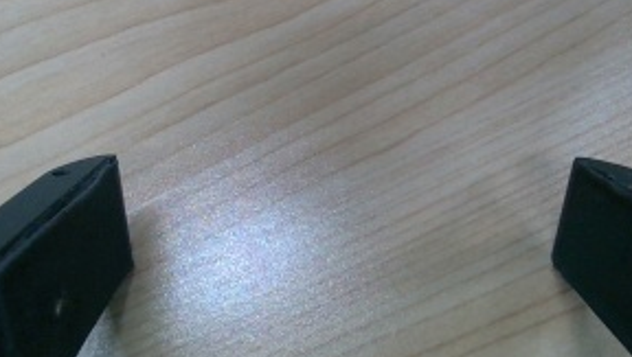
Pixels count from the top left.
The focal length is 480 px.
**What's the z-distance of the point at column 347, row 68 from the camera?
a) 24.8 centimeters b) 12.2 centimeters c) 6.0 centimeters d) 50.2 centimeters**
b

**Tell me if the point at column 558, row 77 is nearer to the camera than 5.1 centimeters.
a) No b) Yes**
a

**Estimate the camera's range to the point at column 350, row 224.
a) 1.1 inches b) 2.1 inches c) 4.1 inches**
c

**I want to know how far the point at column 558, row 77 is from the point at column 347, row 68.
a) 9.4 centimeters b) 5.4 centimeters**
b

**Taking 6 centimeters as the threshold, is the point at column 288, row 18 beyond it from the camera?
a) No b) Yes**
b

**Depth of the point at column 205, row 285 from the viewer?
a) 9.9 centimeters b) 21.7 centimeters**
a

